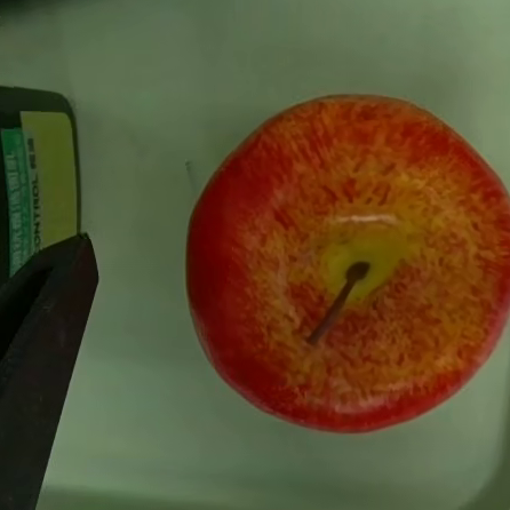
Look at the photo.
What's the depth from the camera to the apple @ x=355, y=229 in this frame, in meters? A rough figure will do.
Approximately 0.15 m.

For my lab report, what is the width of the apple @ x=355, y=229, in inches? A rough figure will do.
Approximately 3 in.

